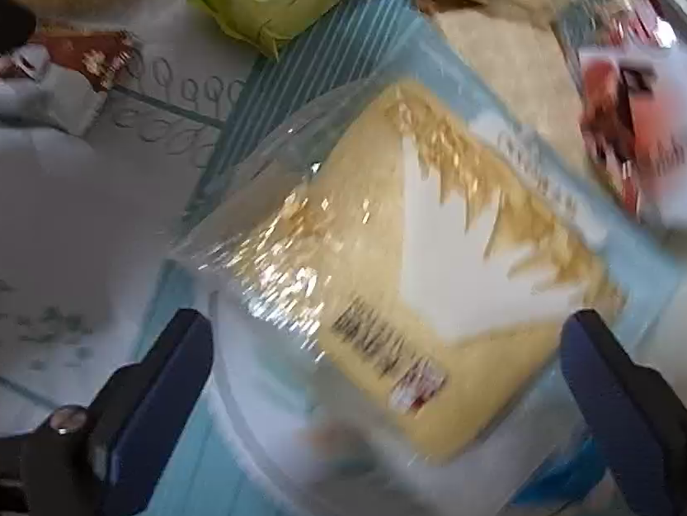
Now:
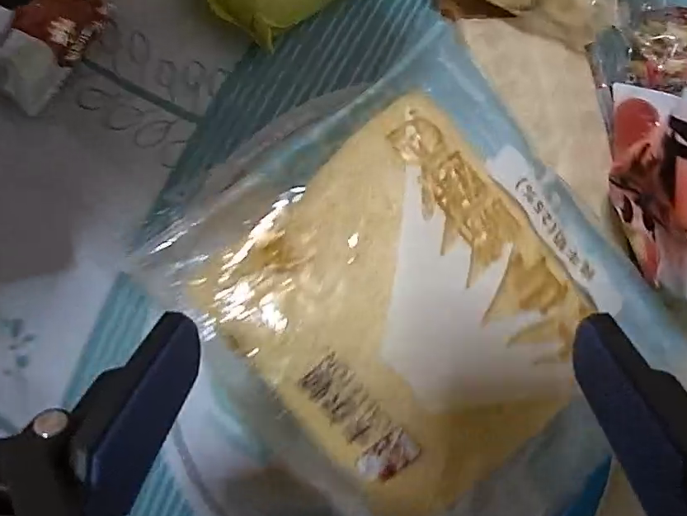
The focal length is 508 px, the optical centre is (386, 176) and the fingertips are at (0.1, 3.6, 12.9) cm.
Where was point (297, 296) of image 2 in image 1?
[323, 254]
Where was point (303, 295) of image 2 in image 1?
[328, 253]
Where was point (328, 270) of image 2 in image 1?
[347, 230]
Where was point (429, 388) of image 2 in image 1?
[445, 318]
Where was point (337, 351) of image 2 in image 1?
[362, 296]
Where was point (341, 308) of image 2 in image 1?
[361, 260]
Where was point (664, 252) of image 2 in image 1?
[638, 185]
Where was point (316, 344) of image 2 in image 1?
[343, 293]
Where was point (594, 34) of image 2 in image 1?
[554, 11]
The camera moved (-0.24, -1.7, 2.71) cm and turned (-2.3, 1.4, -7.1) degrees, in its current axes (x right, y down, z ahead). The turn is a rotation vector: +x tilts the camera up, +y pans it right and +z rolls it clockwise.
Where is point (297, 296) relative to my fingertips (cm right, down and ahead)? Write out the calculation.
Match in image 1: (323, 254)
Lens distortion: small
Corrected for the turn = (323, 254) rotated by (2.3, -1.4, 7.1) degrees = (303, 224)
Shift in y = 224 - 296 = -72 px
Pixels from centre = 224 - 176 = 48 px
Depth = (focal length * move down - pixels from centre * move ahead) / shift = (508 * (-1.7) - 48 * 2.71) / (-72) = (-863.6 - 130.08) / (-72) = -993.68 / (-72) = 13.8 cm
Right of the camera ≈ -2.5 cm
Down from the camera ≈ 3.4 cm
Offset = (right, down, depth) - fingertips = (-2.5, 3.4, 13.8) - (0.1, 3.6, 12.9) = (-2.6, -0.2, 0.9) cm
Is that point where the fingertips would close? maybe
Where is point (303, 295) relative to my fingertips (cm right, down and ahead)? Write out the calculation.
Match in image 1: (328, 253)
Lens distortion: small
Corrected for the turn = (328, 253) rotated by (2.3, -1.4, 7.1) degrees = (308, 224)
Shift in y = 224 - 295 = -71 px
Pixels from centre = 224 - 176 = 48 px
Depth = (focal length * move down - pixels from centre * move ahead) / shift = (508 * (-1.7) - 48 * 2.71) / (-71) = (-863.6 - 130.08) / (-71) = -993.68 / (-71) = 14.0 cm
Right of the camera = (x - centre x) * depth / focal length = (303 - 386) * 14.0 / 508 = -2.3 cm
Down from the camera = (y - centre y) * depth / focal length = (295 - 176) * 14.0 / 508 = 3.3 cm
Offset = (right, down, depth) - fingertips = (-2.3, 3.3, 14.0) - (0.1, 3.6, 12.9) = (-2.4, -0.3, 1.1) cm
Is that point where the fingertips would close? maybe
